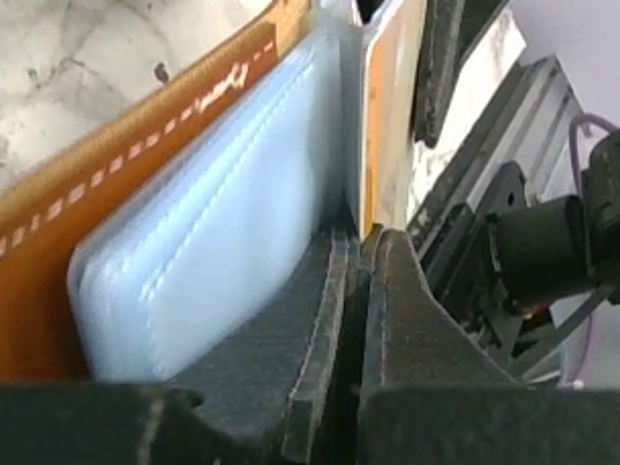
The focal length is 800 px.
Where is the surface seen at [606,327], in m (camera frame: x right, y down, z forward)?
(0.248, 0.080, 0.652)

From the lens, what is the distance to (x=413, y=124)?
178 millimetres

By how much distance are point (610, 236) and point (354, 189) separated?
337mm

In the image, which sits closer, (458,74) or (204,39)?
(458,74)

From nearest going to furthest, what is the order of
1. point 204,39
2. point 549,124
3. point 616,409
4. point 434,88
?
point 616,409, point 434,88, point 204,39, point 549,124

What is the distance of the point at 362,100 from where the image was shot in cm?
12.8

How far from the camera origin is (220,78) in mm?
110

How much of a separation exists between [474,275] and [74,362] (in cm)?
40.6

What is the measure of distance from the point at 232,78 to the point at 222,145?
0.54 inches

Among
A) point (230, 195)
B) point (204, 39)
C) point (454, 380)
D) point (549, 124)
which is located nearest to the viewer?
point (454, 380)

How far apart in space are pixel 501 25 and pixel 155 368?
0.64 metres

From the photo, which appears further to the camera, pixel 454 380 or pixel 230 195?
pixel 230 195

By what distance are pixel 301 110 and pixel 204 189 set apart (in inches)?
1.14

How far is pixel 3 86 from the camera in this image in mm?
269

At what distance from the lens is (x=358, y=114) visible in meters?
0.13

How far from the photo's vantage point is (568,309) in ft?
1.96

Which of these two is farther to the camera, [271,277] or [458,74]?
[458,74]

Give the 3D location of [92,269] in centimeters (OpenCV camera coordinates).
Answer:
(-2.1, 0.3, 8.3)

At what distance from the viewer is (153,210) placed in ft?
0.30

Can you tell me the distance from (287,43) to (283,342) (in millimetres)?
53

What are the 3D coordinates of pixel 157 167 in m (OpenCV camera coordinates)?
(-0.019, -0.008, 0.101)

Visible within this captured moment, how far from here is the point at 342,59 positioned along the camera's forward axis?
0.13 m

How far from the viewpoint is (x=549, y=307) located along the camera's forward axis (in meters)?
0.56
